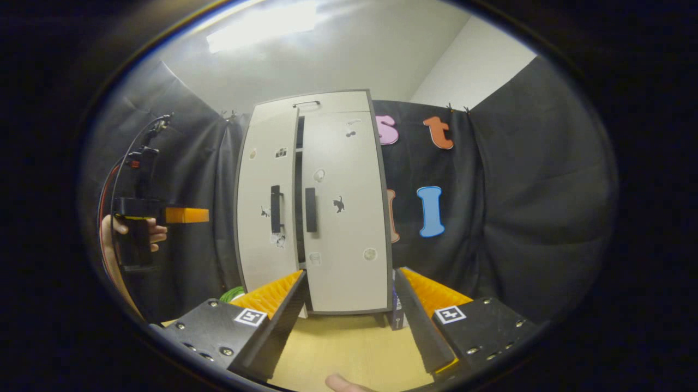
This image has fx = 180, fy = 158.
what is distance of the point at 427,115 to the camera I'd estimate 96.4 centimeters.
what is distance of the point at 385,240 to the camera I'd estimate 50.7 centimeters.
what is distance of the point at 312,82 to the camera I'd estimate 160.8 centimeters.
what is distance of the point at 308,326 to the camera I'd estimate 50.2 centimeters.
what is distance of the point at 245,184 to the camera I'd estimate 55.0 centimeters.
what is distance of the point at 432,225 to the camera I'd estimate 89.1 centimeters.
